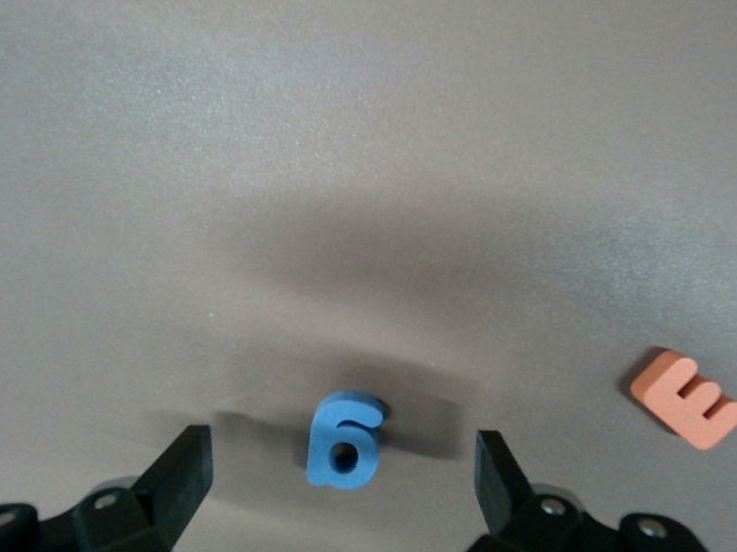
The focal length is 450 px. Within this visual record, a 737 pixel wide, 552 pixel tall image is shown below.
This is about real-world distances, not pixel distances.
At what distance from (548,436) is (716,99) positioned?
11.8cm

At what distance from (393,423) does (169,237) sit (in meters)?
0.096

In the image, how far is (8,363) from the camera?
0.496ft

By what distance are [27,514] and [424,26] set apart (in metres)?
0.158

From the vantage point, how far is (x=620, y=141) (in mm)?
135

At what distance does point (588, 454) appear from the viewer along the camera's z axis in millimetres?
155

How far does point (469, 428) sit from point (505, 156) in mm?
91

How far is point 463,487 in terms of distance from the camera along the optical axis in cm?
15.8

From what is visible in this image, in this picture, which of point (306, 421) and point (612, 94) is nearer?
point (612, 94)

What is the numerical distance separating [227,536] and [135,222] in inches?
4.58

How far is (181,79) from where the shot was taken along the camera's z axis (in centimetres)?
13.4

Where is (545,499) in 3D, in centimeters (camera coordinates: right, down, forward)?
(4.2, 5.3, 10.5)

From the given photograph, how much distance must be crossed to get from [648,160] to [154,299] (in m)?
0.161

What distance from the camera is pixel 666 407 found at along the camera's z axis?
14.3cm

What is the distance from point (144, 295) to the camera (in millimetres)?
146

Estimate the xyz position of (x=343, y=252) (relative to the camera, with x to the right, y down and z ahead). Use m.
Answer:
(-0.008, -0.007, 0.143)

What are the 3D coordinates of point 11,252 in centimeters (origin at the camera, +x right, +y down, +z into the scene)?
(-11.5, -0.7, 14.4)

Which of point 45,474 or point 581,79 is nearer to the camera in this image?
point 581,79

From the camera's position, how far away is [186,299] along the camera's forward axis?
146mm

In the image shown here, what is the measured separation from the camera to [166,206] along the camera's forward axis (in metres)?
0.141

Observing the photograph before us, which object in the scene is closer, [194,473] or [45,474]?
[194,473]
